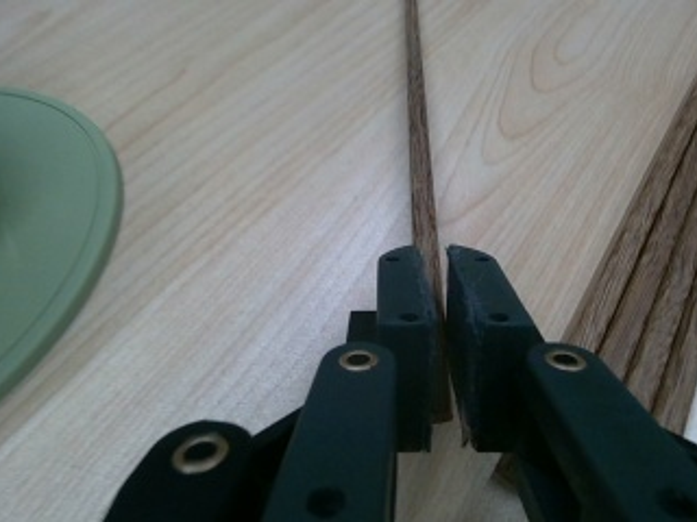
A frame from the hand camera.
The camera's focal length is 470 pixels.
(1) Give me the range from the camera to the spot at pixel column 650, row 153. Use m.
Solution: Its depth is about 0.148 metres.
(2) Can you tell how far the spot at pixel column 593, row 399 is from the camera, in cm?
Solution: I'd estimate 6.0 centimetres.
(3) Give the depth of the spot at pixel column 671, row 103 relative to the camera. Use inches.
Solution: Approximately 6.4 inches.
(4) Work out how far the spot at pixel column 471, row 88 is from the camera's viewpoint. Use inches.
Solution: It's 6.9 inches away.
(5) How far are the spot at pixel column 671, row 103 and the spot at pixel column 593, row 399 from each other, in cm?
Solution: My estimate is 15.3 centimetres.
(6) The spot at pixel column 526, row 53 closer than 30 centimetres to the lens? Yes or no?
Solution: yes
